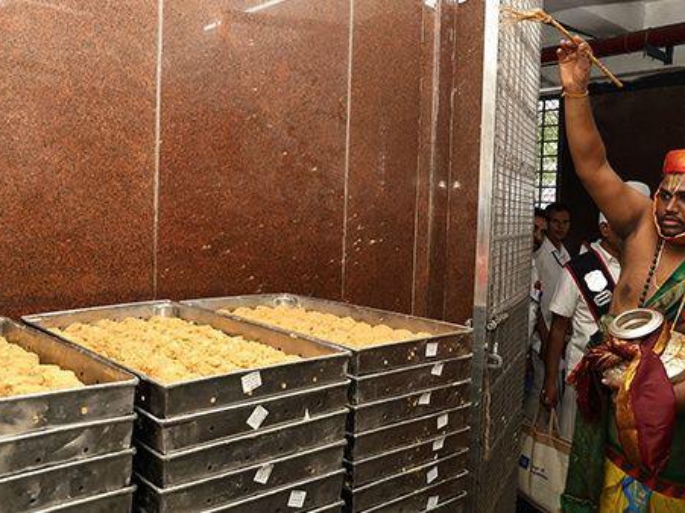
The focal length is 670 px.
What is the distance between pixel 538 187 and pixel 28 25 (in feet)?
18.3

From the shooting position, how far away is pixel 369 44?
137 inches

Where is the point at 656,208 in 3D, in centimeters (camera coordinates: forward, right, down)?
(271, 126, -19)

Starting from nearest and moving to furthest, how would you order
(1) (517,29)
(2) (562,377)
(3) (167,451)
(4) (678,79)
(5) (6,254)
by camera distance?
(3) (167,451)
(5) (6,254)
(1) (517,29)
(2) (562,377)
(4) (678,79)

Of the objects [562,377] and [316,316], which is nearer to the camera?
[316,316]

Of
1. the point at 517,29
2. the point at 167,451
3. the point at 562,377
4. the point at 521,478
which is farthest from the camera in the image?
the point at 562,377

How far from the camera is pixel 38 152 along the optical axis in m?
2.34

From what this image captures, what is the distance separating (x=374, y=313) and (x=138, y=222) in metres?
0.99

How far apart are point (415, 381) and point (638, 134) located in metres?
4.73

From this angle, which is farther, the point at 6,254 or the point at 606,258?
the point at 606,258

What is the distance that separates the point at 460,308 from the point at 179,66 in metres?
2.09

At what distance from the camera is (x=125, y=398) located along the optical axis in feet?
4.88

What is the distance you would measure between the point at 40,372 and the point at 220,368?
0.45 meters

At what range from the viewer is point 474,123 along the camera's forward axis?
12.4ft

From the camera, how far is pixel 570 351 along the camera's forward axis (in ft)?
13.5

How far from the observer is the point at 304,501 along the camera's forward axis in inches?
72.6

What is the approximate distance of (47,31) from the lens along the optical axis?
2.33 metres

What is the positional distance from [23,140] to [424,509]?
1859mm

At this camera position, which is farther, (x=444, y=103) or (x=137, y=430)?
(x=444, y=103)

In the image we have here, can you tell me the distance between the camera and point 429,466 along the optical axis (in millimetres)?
2282

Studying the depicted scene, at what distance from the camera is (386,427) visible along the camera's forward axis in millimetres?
2101

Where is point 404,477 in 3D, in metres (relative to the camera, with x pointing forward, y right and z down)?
(2.20, 0.20, 0.72)

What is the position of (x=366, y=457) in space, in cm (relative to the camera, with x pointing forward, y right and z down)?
(205, 7, 61)
